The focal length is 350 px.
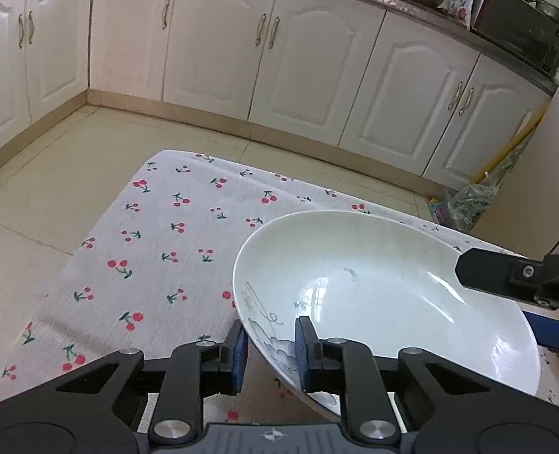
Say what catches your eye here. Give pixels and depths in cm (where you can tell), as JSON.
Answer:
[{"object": "table", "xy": [183, 227], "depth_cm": 25.5}, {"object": "white plate", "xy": [382, 293]}]

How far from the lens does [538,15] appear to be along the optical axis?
96.8cm

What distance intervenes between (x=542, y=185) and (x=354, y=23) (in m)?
0.820

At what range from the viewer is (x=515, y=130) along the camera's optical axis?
4.004ft

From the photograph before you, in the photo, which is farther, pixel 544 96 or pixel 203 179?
pixel 544 96

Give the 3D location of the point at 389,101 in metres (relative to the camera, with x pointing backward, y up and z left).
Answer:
(-1.268, 0.486, -0.419)

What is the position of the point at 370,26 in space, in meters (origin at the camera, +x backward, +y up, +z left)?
(-1.095, 0.721, -0.317)

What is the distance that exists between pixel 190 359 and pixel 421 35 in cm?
134.5

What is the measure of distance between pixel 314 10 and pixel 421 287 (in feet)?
3.903

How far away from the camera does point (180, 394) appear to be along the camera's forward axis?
71mm

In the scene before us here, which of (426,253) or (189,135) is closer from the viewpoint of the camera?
(426,253)

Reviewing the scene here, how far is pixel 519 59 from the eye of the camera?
1044 millimetres

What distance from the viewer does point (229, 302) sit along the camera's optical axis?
0.217 meters

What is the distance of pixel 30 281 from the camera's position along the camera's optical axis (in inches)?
28.17

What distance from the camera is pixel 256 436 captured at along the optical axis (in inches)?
2.28

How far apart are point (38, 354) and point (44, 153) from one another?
4.040 feet

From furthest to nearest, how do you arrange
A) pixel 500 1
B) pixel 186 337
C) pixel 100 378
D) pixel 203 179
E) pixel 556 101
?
pixel 500 1
pixel 556 101
pixel 203 179
pixel 186 337
pixel 100 378

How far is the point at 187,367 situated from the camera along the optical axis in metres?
0.084
